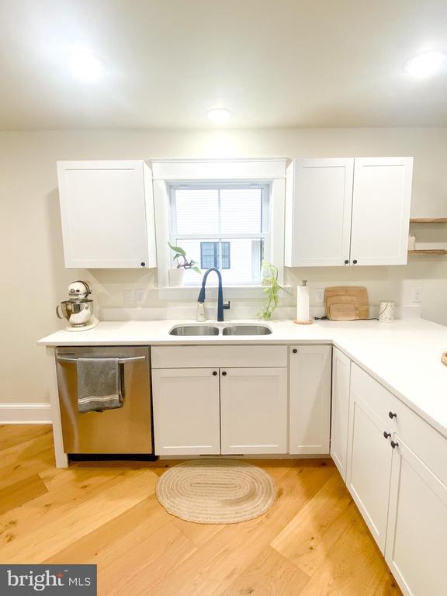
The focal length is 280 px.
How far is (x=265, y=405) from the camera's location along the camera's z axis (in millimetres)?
1841

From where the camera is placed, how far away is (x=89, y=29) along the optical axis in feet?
3.96

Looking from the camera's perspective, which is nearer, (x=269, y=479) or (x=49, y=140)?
(x=269, y=479)

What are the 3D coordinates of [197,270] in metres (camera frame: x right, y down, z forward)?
(-0.21, -0.22, 2.24)

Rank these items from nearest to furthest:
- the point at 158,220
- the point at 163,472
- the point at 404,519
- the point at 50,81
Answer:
the point at 404,519
the point at 50,81
the point at 163,472
the point at 158,220

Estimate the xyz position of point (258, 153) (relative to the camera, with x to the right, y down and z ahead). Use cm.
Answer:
(27, -113, 220)

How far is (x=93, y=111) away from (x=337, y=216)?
5.95 ft

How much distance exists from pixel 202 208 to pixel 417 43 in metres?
1.55

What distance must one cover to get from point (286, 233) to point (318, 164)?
52 cm

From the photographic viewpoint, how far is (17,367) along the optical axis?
2.40m

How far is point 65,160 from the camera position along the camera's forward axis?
2.21m

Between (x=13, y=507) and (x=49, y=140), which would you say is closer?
(x=13, y=507)

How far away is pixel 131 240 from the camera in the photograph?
2.02m

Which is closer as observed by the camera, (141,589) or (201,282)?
(141,589)

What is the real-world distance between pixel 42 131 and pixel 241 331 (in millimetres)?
2186

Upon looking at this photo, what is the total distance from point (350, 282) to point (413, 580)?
177 centimetres

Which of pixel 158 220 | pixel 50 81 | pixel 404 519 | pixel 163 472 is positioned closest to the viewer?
pixel 404 519

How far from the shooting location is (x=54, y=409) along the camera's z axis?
185 centimetres

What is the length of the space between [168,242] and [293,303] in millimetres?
1141

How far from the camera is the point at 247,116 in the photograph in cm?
199

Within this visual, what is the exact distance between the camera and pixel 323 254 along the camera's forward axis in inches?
80.7

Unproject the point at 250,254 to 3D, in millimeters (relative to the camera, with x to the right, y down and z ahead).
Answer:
(228, -367, 2414)

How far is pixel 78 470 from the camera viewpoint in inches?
74.7
